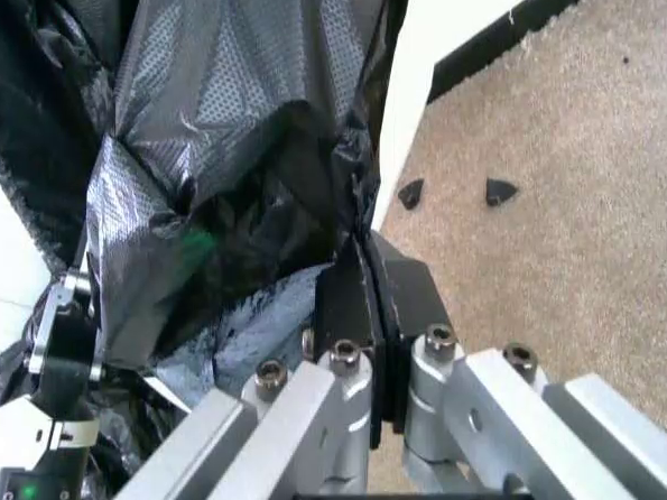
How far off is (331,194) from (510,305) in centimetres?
46.2

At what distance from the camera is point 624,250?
1.464 feet

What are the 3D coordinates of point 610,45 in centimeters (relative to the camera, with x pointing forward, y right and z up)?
(51.1, 38.3, 21.2)

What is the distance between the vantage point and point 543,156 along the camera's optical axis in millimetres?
531

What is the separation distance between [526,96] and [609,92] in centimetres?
10.3

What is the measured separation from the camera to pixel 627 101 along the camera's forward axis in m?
0.484

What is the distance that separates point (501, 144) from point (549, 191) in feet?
0.307

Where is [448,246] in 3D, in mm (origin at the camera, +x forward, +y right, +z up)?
(585, 183, 5)

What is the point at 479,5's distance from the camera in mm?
544

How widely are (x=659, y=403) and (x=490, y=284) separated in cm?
20.2

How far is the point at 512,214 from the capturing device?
1.761 feet

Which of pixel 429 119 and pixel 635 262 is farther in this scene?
pixel 429 119

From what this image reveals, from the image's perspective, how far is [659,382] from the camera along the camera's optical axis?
15.66 inches

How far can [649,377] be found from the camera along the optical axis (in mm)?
404

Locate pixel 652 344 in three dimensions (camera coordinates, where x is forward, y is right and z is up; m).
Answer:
(0.409, 0.352, -0.078)

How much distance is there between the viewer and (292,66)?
0.114 metres

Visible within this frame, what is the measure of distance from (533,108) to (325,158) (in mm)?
546

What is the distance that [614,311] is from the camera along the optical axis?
43.7 cm

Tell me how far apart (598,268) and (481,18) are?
1.039 ft

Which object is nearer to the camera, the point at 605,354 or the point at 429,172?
the point at 605,354
